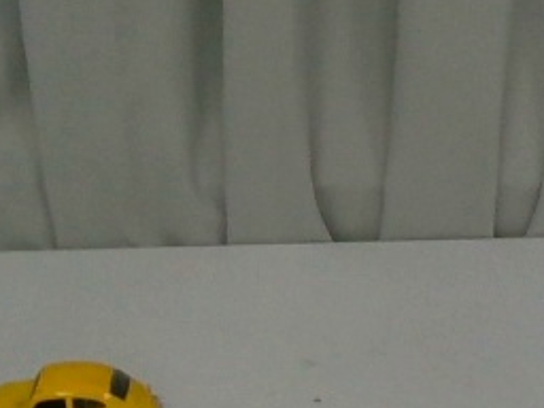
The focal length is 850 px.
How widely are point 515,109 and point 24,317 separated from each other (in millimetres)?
392

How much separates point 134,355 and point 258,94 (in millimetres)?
199

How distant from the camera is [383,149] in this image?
2.021 ft

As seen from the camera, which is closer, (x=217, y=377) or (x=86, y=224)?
(x=217, y=377)

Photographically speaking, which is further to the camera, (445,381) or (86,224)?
(86,224)

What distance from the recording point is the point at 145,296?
0.649m

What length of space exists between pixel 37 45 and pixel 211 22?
11.8 cm

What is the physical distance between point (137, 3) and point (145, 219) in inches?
6.14

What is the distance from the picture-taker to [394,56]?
581 mm

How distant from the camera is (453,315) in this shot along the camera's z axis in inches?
24.80

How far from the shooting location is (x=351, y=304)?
64.3 cm

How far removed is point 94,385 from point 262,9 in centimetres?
26.0

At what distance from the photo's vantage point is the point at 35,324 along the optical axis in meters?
0.628

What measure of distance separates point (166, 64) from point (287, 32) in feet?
0.282

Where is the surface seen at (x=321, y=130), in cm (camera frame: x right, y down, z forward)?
(3.6, -5.1, 61.1)

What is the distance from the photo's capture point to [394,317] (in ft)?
2.057

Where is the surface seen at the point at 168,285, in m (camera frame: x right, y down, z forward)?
(-0.080, 0.064, 0.658)

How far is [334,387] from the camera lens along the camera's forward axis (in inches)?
21.40

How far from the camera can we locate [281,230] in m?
0.628

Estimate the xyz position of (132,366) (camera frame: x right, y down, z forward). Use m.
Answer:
(-0.095, 0.111, 0.570)
